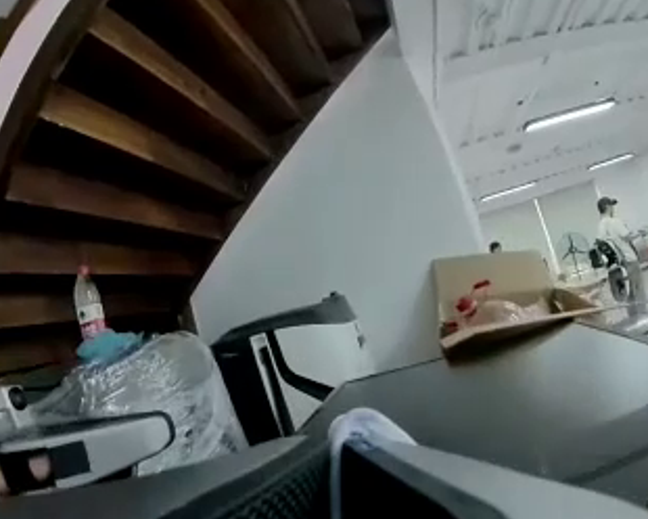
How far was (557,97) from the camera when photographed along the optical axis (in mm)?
2759

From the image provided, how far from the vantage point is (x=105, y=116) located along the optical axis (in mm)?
925

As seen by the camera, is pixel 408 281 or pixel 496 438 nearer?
pixel 496 438

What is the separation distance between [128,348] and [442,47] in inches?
85.89

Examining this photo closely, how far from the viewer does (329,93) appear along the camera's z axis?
1675mm

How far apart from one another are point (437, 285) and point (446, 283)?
0.137 ft

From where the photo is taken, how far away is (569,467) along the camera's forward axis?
18.5cm

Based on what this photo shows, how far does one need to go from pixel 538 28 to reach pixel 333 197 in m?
2.156

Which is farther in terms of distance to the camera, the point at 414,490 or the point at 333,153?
the point at 333,153

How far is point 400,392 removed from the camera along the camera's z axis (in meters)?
0.561

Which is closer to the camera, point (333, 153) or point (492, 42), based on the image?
point (333, 153)

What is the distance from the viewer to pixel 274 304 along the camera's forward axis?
5.779 ft

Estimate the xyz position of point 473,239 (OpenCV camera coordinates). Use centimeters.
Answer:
(78.0, -11.2, 155.0)

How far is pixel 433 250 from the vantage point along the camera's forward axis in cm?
158.4

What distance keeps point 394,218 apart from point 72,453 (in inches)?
63.80

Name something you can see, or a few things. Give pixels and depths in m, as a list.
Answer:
- machine (600, 379): 0.296 m

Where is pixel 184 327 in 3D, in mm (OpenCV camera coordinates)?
(-905, 430, 1923)

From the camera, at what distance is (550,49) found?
1921 mm
